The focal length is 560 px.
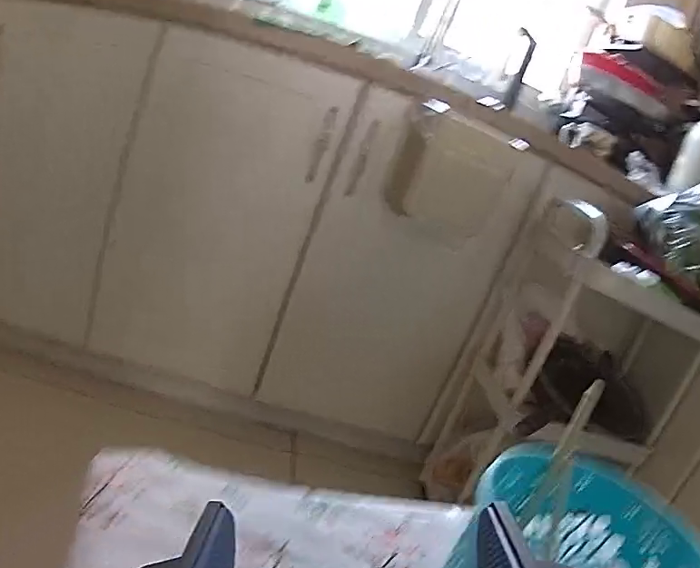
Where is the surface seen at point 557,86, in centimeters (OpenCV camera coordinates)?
(60.9, -60.7, 152.0)

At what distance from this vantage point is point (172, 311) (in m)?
1.038

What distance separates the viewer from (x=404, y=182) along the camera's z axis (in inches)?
35.45

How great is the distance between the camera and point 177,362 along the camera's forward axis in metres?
1.078

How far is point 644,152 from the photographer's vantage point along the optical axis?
1.194 m

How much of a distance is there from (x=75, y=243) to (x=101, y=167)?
15.6cm

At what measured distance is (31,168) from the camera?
0.913 metres

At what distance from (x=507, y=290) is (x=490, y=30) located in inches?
34.16

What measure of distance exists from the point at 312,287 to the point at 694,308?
689 mm

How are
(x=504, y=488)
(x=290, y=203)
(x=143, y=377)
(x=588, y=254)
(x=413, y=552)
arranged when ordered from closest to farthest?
1. (x=504, y=488)
2. (x=413, y=552)
3. (x=588, y=254)
4. (x=290, y=203)
5. (x=143, y=377)

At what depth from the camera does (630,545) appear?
22.2 centimetres

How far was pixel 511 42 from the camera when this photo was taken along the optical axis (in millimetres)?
1478

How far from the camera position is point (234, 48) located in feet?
2.905

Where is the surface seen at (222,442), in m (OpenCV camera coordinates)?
(-0.254, 0.309, 1.058)

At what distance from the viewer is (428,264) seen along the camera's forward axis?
1038mm

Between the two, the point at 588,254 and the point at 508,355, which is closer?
the point at 588,254

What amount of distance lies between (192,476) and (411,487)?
0.889 metres

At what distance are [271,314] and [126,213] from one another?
33.5cm

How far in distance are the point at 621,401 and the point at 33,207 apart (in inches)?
47.04

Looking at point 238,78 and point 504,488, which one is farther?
point 238,78

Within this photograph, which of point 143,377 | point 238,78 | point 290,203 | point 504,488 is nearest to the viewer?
point 504,488

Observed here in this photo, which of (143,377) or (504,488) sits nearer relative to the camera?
(504,488)

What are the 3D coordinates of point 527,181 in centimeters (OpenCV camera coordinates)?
(32.8, -19.7, 99.7)
